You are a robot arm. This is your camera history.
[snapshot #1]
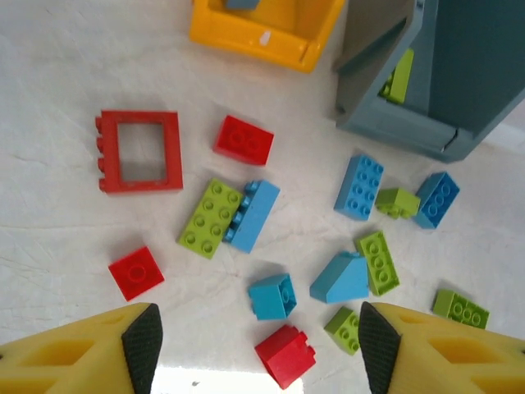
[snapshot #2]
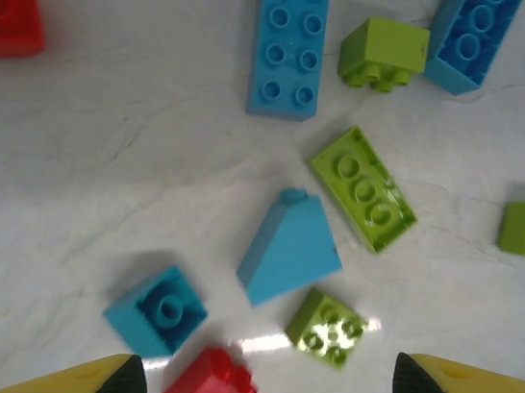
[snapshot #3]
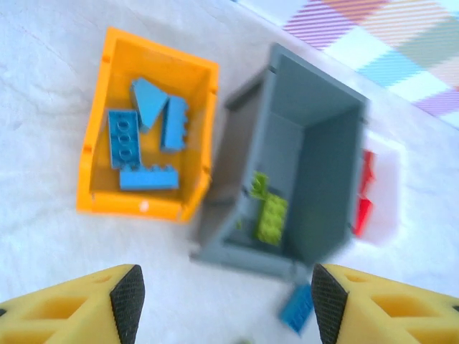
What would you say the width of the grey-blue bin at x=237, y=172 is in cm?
About 17.9 cm
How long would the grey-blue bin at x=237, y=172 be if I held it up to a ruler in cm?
About 25.3 cm
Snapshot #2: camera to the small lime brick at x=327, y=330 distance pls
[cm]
About 19.8 cm
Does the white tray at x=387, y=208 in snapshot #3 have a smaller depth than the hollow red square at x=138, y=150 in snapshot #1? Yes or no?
No
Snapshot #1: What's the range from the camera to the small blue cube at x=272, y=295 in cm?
About 28.1 cm
